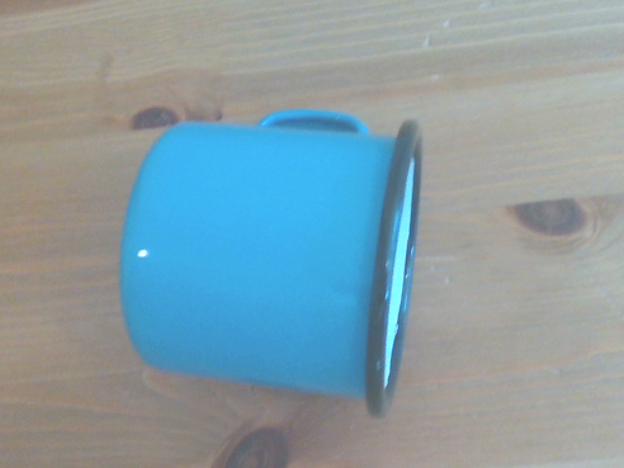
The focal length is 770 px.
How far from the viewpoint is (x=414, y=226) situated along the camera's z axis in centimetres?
27.9

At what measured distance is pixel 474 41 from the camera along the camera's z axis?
0.302 m

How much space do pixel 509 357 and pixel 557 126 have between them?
0.293ft

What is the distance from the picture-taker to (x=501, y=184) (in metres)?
0.290

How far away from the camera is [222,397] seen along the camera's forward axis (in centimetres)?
28.6

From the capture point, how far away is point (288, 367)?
8.78 inches

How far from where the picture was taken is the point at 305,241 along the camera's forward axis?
0.685ft

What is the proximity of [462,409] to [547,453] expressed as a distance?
0.108ft

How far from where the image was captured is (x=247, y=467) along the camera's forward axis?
280 millimetres

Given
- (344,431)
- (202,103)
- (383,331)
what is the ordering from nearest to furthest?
(383,331) < (344,431) < (202,103)

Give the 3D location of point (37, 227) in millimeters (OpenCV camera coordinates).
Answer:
(-108, -2, 305)

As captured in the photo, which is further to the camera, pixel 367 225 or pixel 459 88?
pixel 459 88

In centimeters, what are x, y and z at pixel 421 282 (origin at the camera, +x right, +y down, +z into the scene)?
(4.1, 1.8, 28.6)

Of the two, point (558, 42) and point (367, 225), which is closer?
point (367, 225)

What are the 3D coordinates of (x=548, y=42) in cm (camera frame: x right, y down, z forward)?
(9.1, -7.3, 29.9)

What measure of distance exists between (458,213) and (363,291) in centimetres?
9.7

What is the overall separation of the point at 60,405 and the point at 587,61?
0.239 m

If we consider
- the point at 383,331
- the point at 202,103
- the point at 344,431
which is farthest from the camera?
the point at 202,103

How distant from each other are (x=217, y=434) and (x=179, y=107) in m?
0.129

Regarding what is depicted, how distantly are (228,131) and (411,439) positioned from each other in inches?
5.05

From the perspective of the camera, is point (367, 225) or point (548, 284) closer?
point (367, 225)

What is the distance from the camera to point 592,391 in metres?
0.273

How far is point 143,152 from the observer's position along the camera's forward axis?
1.005ft
